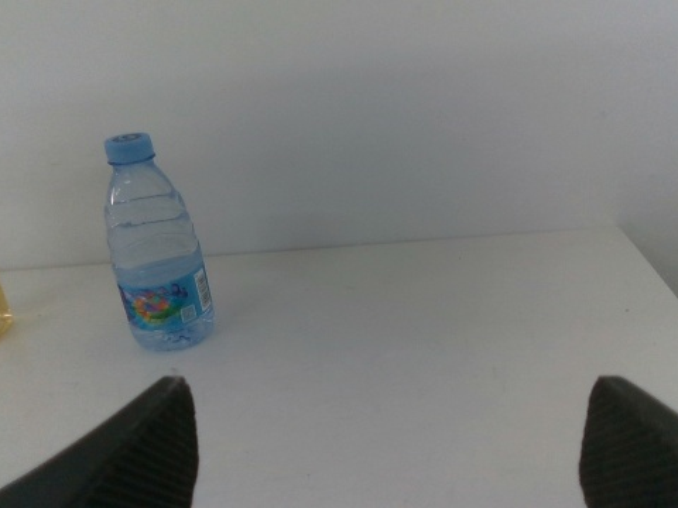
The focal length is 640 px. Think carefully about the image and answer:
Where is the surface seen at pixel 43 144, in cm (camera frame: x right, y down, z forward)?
(-28.8, -10.7, 62.9)

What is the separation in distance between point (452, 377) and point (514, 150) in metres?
0.27

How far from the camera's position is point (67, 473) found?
0.08 metres

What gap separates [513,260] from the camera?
60.1cm

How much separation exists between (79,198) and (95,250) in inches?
2.32

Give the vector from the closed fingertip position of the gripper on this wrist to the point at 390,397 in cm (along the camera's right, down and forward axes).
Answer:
(2.6, 6.3, 30.7)

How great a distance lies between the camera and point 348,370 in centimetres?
46.0

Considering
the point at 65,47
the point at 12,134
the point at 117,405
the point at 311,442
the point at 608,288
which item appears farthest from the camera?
the point at 12,134

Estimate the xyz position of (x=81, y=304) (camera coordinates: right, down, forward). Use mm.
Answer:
(-242, 47, 604)

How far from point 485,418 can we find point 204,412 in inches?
7.29

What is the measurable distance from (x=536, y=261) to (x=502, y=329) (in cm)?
12.8

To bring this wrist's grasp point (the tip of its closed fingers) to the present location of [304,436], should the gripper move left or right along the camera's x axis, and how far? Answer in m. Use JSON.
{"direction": "left", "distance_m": 0.030}

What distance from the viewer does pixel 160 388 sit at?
110mm

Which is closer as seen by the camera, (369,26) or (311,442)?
(311,442)

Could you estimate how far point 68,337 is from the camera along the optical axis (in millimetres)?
548

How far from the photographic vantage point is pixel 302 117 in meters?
0.61

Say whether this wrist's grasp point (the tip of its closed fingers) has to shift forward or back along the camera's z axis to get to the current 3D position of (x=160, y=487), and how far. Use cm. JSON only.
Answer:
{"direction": "back", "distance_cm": 1.8}

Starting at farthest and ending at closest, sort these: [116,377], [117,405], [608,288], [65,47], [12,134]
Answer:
1. [12,134]
2. [65,47]
3. [608,288]
4. [116,377]
5. [117,405]

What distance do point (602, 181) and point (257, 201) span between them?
0.34 metres

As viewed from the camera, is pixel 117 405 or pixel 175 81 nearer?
pixel 117 405

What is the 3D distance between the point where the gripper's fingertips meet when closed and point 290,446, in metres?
0.29

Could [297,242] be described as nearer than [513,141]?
No

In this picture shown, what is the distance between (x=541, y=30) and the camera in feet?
1.85

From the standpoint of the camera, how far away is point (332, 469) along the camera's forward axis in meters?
0.37

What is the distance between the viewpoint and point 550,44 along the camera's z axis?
1.861 ft

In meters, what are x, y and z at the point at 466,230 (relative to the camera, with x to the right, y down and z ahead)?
(0.131, -0.024, 0.651)

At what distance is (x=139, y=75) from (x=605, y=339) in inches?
18.15
